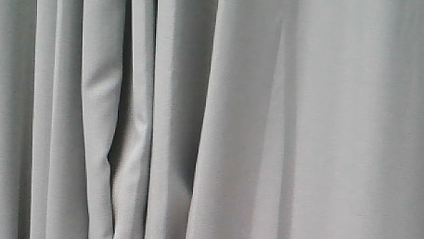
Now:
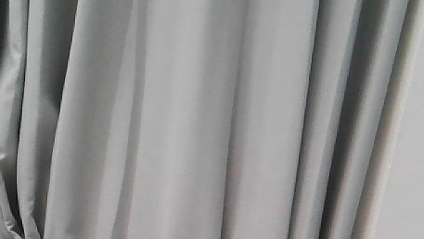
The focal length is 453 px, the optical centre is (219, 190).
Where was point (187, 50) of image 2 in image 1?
[359, 96]
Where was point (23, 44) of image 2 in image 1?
[149, 112]
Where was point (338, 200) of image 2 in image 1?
out of view
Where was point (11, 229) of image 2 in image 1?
out of view
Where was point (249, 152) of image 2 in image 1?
out of view
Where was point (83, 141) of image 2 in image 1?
[221, 228]
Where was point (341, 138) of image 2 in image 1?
out of view
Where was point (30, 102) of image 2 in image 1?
[157, 183]
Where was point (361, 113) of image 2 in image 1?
out of view
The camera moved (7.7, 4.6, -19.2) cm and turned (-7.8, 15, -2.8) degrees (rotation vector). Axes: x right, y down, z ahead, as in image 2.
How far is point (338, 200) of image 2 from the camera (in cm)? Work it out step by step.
Same point in image 1: out of view, so can't triangulate
Depth ~ 76.1 cm
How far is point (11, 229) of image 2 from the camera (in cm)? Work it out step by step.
Same point in image 1: out of view, so can't triangulate
Depth ~ 74.3 cm
